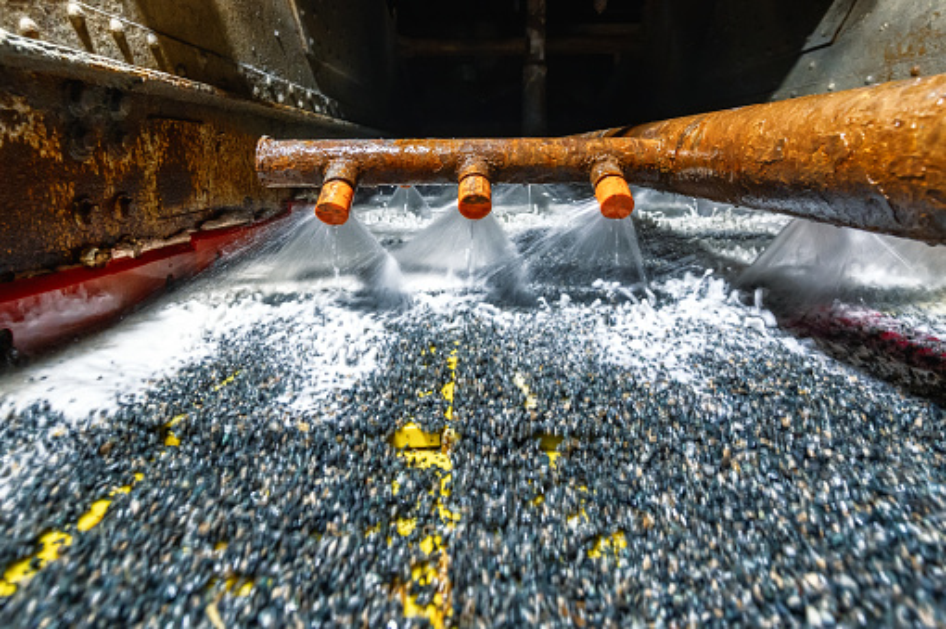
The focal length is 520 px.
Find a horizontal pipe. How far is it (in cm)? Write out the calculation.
Location: (442, 160)
Edge pixels: (256, 164), (653, 156)
Span in pixels = √((653 − 256)² + (164 − 156)²) = 397 px
Actual span ≈ 90.0 cm
Distance = focal length × actual span ÷ span in pixels = 520 × 90.0 ÷ 397 = 117.9 cm
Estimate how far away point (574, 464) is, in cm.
78.2
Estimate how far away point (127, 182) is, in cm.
114.6
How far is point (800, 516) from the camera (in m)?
0.686
